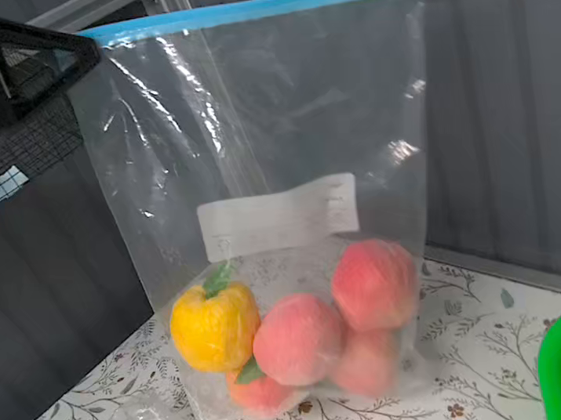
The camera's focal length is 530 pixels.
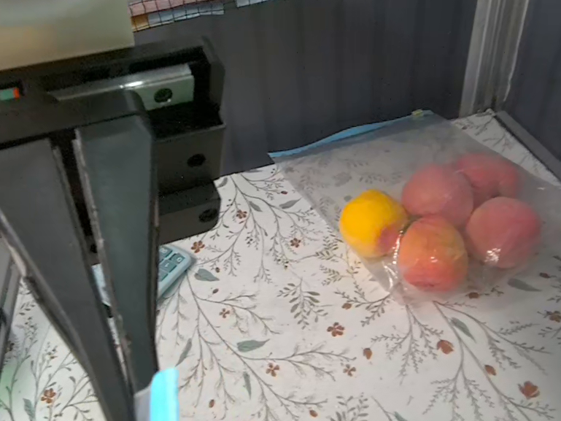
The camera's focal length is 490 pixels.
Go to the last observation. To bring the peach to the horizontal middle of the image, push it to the left.
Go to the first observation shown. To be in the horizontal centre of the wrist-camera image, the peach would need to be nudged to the left.
